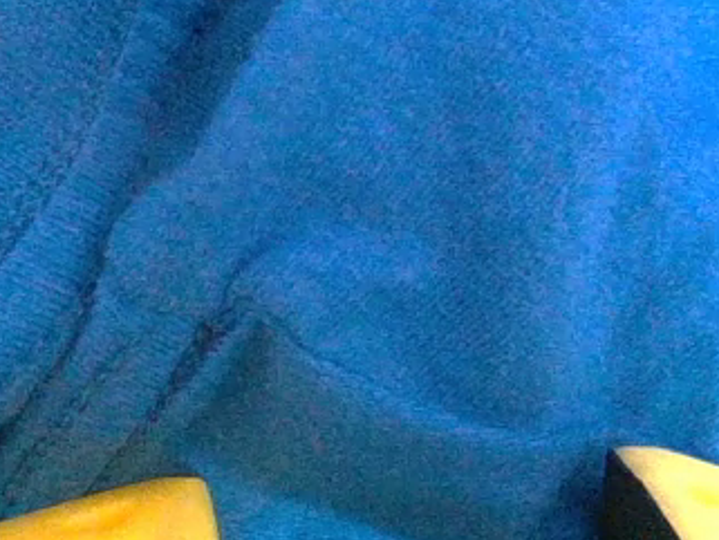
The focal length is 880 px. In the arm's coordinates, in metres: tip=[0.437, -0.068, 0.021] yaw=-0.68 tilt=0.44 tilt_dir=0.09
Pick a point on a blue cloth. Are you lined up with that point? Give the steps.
Blue cloth: pixel (458, 61)
Spot straight below the gripper: (401, 496)
Gap right in the image ≈ 0.005 m
Gap up in the image ≈ 0.046 m
Image right, in the arm's axes = (cos(yaw), sin(yaw)) = (cos(-0.68), sin(-0.68)) = (0.778, -0.629)
Image up, in the arm's axes = (-sin(yaw), cos(yaw)) = (0.629, 0.778)
Move = gap right × image right + gap up × image up = 0.005 × (0.778, -0.629) + 0.046 × (0.629, 0.778) = (0.033, 0.033) m
Goal = tip + move = (0.437, -0.068) + (0.033, 0.033) = (0.470, -0.035) m
Length of the move = √(0.033² + 0.033²) = 0.047 m
Lined up (within 0.02 m)? 0.047 ≥ 0.02, so no
